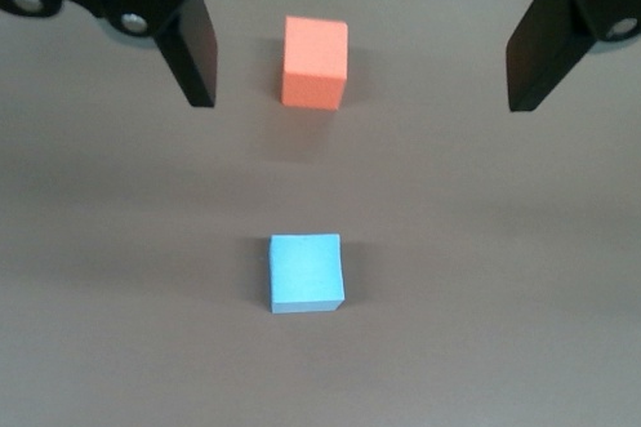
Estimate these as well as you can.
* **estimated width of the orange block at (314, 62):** 63 mm.
